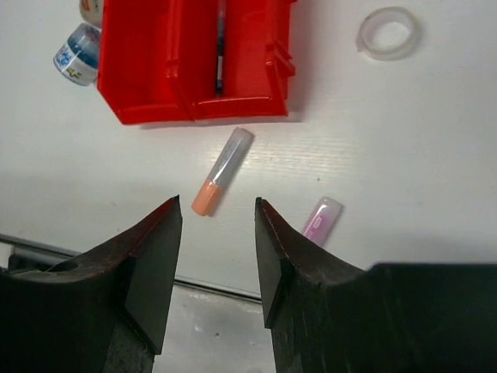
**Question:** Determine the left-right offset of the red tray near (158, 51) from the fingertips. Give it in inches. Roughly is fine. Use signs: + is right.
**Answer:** -4

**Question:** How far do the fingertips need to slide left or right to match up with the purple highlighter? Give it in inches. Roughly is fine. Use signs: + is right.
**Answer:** 4

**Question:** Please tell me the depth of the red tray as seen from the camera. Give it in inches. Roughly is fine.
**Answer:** 19

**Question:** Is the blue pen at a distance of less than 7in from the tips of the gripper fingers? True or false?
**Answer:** False

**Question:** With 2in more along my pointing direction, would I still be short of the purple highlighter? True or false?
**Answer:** True

